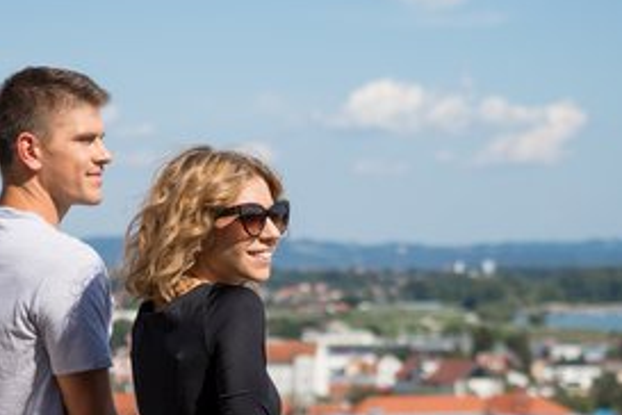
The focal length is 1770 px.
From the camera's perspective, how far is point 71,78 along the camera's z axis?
10.8ft

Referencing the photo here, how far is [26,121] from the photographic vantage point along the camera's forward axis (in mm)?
3264

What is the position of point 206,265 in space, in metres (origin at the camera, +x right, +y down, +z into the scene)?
(-0.18, 0.10, 3.03)

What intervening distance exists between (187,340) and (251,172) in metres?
0.33

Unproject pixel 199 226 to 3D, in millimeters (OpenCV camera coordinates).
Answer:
(-189, 33, 2993)

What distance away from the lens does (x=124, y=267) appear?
307cm

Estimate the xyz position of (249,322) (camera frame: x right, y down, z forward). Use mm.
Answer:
(-102, 191, 2943)

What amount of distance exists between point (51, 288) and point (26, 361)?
15 cm

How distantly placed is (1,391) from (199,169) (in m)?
0.57

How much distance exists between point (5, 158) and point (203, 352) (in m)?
0.63

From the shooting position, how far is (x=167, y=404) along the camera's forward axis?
2956mm

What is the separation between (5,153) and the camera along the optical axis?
3.29 meters

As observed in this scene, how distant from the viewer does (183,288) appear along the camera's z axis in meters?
3.01

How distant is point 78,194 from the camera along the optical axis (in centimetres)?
330

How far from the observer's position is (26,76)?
3.30 meters

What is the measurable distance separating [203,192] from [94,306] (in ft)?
1.10

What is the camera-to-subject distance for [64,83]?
3.28m

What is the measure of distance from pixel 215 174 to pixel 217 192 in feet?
0.13
